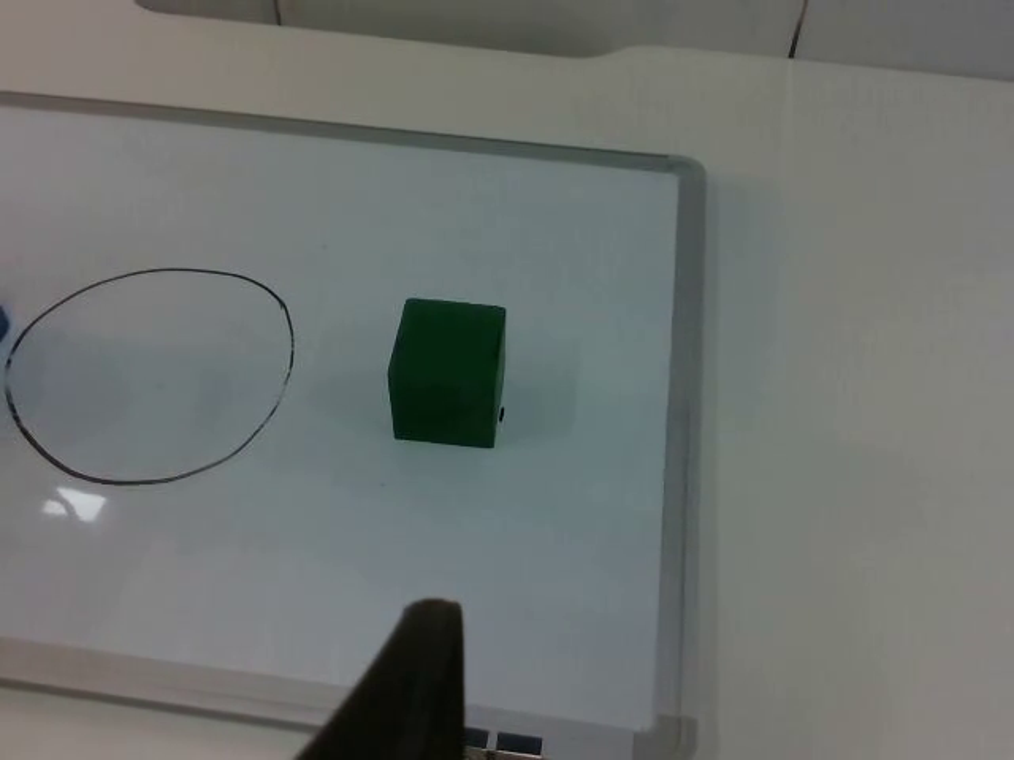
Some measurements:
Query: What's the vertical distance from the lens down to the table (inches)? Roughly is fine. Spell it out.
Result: Fifteen inches
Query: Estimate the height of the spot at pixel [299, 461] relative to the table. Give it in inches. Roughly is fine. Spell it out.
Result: Zero inches
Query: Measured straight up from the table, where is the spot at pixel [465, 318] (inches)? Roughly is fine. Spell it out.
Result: Two inches
